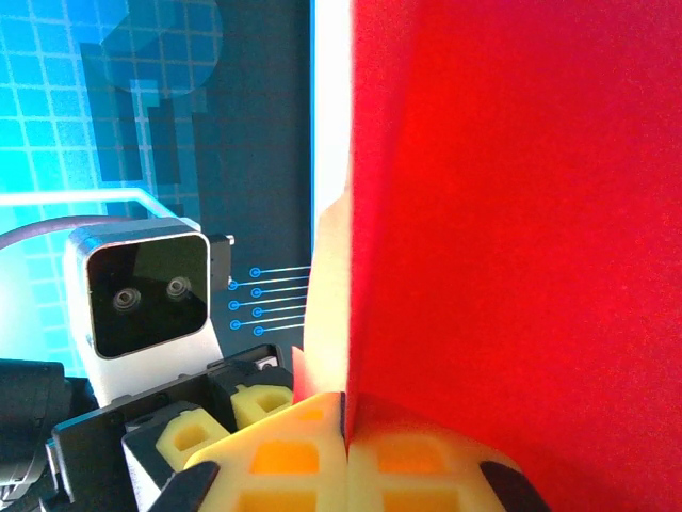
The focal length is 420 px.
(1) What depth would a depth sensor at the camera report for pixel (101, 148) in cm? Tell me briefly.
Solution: 56.2 cm or so.
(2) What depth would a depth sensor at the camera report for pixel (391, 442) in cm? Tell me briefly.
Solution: 6.9 cm or so.
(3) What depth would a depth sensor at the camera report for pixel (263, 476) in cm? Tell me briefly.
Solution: 6.0 cm or so.
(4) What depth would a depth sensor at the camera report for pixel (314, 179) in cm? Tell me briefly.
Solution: 65.1 cm or so.
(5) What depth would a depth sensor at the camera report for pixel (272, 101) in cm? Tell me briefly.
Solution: 61.1 cm or so.
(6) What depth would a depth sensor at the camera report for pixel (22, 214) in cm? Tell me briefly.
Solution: 55.6 cm or so.
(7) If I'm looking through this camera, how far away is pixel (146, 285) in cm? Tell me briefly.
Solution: Around 14.8 cm.
